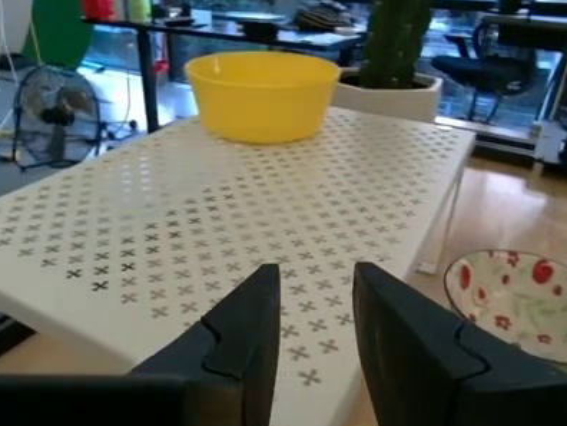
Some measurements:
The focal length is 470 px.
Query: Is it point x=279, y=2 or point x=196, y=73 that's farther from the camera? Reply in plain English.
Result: Point x=279, y=2 is the farther one.
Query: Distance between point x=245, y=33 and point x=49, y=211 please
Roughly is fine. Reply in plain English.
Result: Close to 2331mm.
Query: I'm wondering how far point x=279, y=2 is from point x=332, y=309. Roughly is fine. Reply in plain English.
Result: Around 3594mm, point to point.
